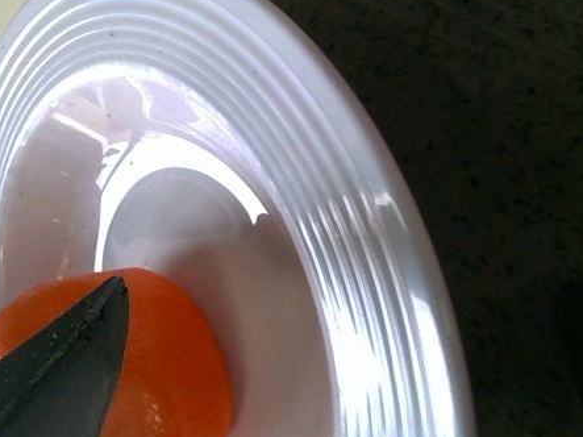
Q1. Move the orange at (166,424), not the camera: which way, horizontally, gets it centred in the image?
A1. right

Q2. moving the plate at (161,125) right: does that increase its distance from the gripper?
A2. No

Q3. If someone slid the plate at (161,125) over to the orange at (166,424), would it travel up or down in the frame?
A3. down

